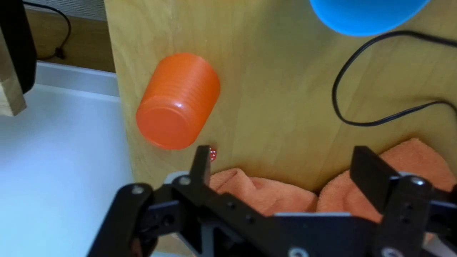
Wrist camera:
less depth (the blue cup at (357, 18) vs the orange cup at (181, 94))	blue cup
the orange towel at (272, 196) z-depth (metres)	0.352
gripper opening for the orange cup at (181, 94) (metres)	0.062
